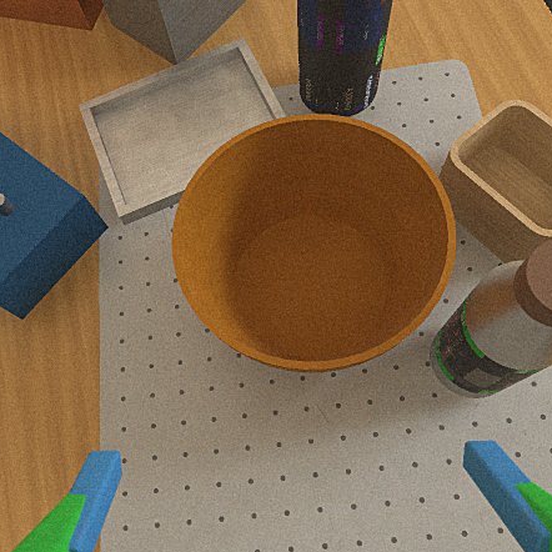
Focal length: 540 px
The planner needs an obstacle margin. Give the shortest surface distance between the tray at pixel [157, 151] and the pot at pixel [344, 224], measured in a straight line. 3cm
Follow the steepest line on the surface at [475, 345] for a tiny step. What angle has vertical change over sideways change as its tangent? 90°
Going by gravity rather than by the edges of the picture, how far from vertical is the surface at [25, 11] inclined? 0°
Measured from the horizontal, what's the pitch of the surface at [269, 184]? 74°
